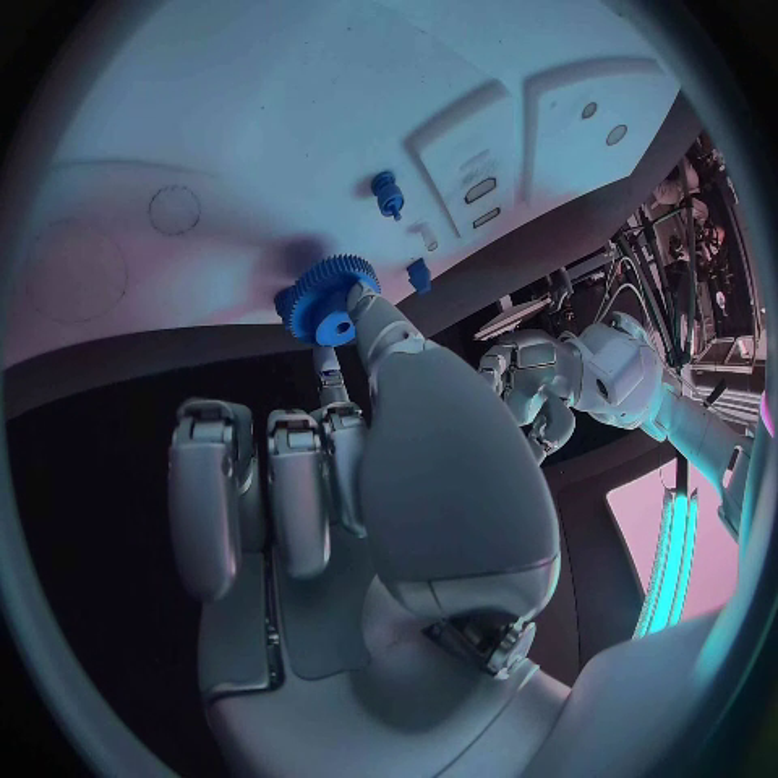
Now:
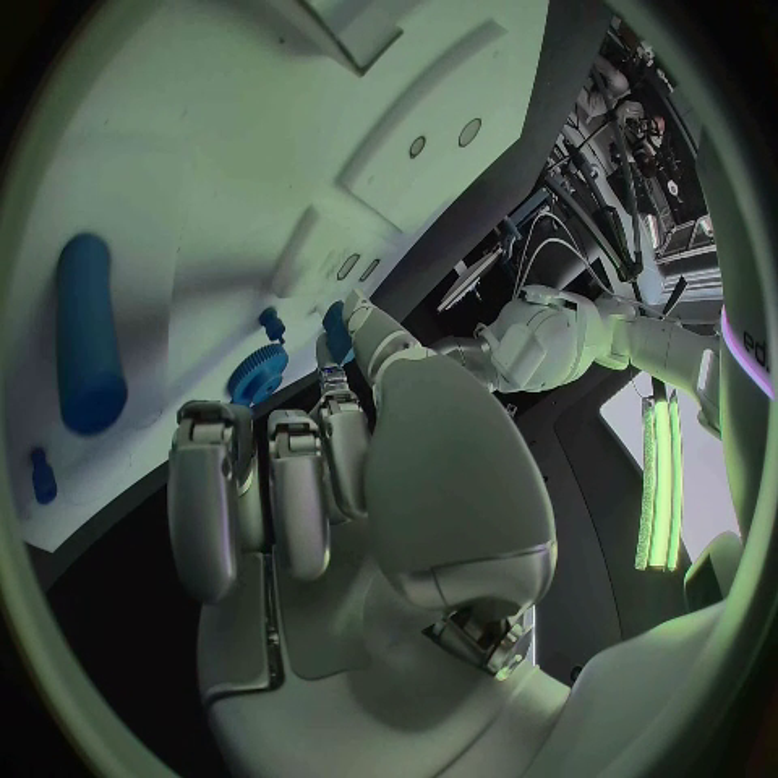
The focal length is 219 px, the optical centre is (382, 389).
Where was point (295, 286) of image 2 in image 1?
[440, 161]
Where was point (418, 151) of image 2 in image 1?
[588, 116]
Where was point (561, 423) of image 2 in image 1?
[565, 494]
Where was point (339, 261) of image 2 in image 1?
[481, 176]
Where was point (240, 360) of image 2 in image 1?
[322, 230]
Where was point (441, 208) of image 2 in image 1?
[556, 202]
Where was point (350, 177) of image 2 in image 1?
[542, 87]
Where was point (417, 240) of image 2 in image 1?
[522, 225]
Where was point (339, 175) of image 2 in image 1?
[532, 78]
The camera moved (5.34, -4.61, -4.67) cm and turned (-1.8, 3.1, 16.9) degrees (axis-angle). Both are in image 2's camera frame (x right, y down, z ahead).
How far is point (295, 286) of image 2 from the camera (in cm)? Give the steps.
Match in image 1: (440, 161)
Lens distortion: too large to triangulate
Estimated depth ~ 13.2 cm
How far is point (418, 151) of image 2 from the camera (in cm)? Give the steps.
Match in image 1: (588, 116)
Lens distortion: too large to triangulate
Estimated depth ~ 10.0 cm
